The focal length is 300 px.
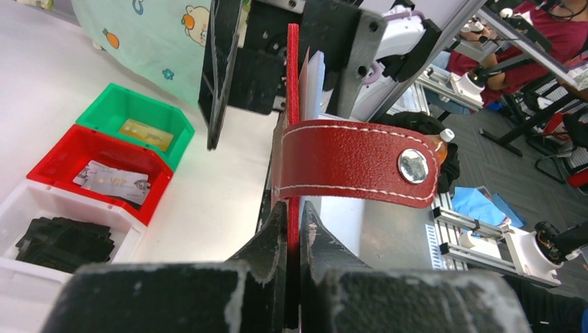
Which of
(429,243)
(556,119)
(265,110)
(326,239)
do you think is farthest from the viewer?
(556,119)

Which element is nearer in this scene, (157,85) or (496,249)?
(157,85)

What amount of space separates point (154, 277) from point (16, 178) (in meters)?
0.661

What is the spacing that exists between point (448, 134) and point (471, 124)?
309.8cm

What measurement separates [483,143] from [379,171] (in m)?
3.729

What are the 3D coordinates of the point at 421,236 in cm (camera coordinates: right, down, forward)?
(33.5, 18.9, 81.3)

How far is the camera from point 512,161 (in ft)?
10.768

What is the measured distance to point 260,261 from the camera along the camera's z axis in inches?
3.09

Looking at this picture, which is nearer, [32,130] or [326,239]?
[326,239]

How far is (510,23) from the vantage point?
0.884m

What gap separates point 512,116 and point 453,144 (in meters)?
3.856

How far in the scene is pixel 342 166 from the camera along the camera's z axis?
8.7cm

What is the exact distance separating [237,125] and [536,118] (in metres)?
3.820

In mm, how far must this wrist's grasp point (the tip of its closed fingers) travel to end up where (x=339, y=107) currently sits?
99

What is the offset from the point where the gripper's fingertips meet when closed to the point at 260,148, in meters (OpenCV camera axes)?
(-0.095, -0.065, 0.607)

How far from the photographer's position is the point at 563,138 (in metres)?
3.741

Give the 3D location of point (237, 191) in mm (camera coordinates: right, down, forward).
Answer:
(-135, 54, 663)

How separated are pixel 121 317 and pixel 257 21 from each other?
0.243 m

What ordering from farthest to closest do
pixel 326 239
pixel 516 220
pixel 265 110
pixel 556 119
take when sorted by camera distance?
pixel 556 119, pixel 516 220, pixel 265 110, pixel 326 239

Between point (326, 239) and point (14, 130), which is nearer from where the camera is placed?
point (326, 239)

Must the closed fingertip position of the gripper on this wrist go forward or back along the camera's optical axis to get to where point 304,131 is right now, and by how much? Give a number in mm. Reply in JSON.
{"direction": "back", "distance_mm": 55}

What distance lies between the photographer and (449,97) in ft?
4.574

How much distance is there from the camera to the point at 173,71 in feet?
2.052

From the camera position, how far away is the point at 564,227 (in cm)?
293.6

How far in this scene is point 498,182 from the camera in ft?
9.457

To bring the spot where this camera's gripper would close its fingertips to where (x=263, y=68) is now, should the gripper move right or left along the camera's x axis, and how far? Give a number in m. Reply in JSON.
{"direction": "left", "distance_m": 0.026}

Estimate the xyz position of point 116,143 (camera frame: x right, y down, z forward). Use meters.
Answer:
(-0.328, -0.042, 0.535)
